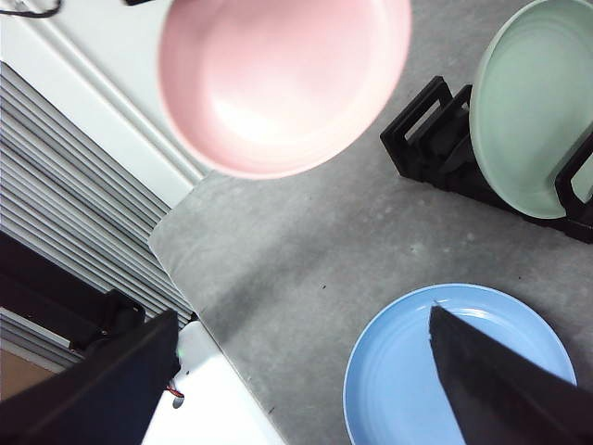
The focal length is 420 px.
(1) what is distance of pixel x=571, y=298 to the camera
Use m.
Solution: Approximately 0.38 m
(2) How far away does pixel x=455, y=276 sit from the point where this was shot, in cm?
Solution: Approximately 45 cm
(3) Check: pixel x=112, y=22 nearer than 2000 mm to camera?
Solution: Yep
